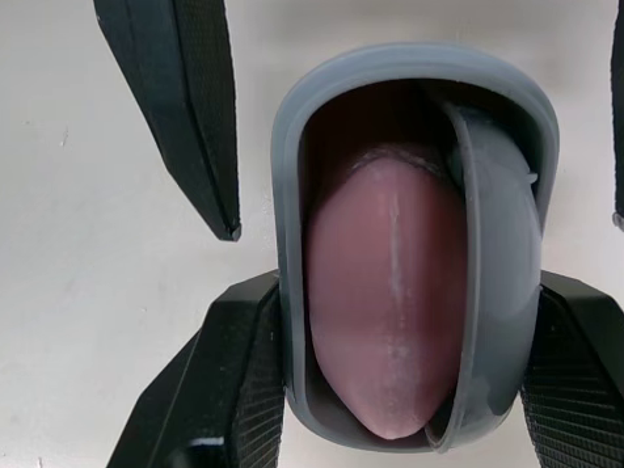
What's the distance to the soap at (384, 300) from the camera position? roughly 67mm
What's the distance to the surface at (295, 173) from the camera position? roughly 74mm
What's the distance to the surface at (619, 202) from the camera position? roughly 68mm
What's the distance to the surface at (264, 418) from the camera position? roughly 69mm
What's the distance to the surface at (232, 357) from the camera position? roughly 66mm
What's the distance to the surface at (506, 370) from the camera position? roughly 68mm
